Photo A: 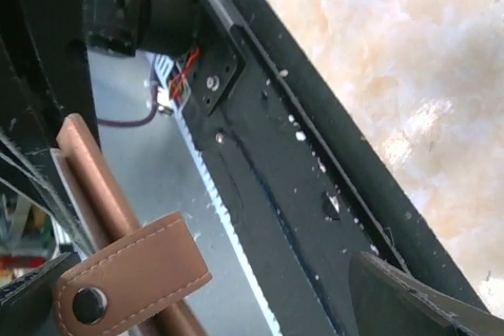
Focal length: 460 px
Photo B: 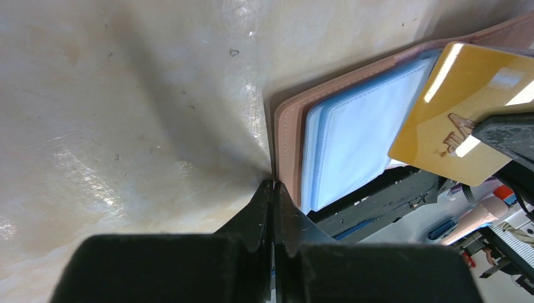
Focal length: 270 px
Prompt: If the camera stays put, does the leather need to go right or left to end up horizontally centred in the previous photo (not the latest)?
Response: right

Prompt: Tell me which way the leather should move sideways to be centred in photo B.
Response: left

